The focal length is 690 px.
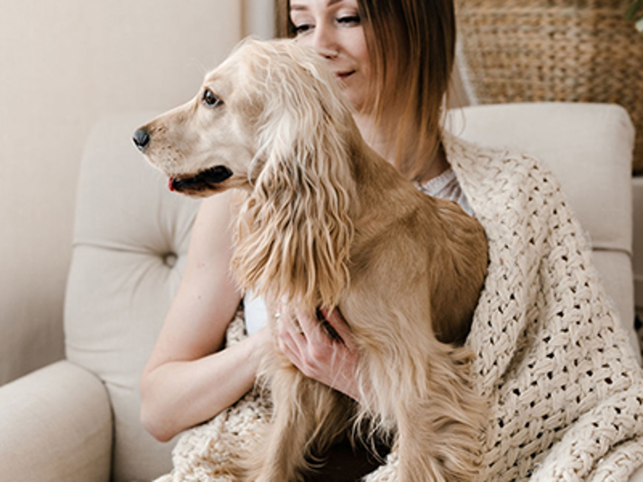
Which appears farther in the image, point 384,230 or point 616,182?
point 616,182

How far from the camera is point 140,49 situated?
190 cm

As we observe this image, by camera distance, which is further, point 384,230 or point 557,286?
point 557,286

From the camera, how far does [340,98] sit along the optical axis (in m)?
0.95

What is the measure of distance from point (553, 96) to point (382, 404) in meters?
1.38

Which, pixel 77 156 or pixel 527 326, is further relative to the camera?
pixel 77 156

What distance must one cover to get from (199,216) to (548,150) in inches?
30.9

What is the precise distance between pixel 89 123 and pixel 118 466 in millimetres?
868

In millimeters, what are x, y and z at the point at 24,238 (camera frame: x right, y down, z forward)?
(-705, -5, 1645)

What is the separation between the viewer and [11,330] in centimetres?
163

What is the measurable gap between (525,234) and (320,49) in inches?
19.0

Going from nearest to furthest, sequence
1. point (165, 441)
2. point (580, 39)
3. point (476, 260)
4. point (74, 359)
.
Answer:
point (476, 260), point (165, 441), point (74, 359), point (580, 39)

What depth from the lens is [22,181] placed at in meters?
1.62

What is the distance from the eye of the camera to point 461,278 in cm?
109

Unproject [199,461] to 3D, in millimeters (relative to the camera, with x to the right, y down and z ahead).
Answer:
(-203, 367, 1155)

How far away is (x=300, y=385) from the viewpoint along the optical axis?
1122 millimetres

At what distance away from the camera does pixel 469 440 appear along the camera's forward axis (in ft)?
3.21

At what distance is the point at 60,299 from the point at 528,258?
47.8 inches

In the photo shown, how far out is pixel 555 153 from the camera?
1533 millimetres

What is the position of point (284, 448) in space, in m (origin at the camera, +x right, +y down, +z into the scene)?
(-0.06, 0.33, 1.11)

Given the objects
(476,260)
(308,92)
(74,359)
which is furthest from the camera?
(74,359)

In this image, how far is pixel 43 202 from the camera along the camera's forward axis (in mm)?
1696

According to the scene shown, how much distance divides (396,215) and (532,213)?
35 centimetres
